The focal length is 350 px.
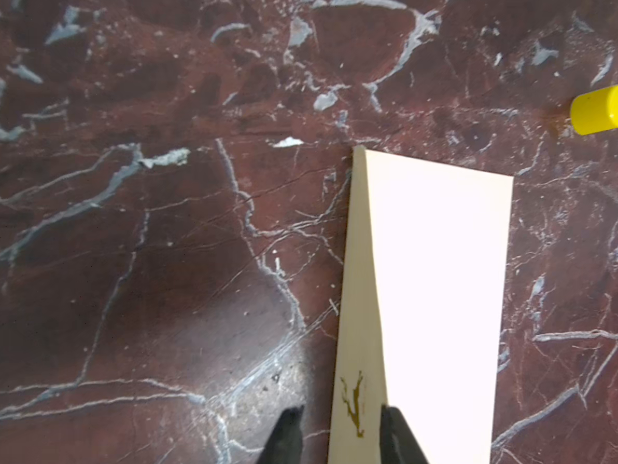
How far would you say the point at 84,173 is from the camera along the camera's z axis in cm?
14.4

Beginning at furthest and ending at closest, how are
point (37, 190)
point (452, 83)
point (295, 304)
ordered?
point (452, 83) > point (295, 304) > point (37, 190)

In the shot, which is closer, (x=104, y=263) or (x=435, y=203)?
(x=104, y=263)

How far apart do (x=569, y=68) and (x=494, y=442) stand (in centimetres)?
23.8

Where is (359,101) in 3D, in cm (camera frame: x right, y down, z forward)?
(2.6, -6.3, 17.6)

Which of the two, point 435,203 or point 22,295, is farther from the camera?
point 435,203

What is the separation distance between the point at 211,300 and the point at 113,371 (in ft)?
0.147

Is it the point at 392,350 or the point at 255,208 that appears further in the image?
the point at 392,350

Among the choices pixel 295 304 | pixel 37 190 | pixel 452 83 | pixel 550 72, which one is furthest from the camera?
pixel 550 72

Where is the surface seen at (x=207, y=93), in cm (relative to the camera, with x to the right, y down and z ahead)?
(-4.4, -5.7, 15.5)

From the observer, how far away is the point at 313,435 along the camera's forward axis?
178mm

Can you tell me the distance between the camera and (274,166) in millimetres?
165

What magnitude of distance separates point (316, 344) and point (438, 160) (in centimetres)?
11.6

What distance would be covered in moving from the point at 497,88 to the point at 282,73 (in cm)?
13.4

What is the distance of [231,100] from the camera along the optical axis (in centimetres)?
15.9

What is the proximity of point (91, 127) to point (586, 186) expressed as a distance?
0.967ft

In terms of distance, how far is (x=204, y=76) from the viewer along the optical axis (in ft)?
0.508

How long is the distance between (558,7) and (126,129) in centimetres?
26.8

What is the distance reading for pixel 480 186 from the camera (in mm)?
201

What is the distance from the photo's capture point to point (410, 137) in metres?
0.186

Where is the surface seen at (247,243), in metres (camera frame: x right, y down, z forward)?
(-0.027, 0.005, 0.164)

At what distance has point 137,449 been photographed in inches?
6.10

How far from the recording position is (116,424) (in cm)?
15.2
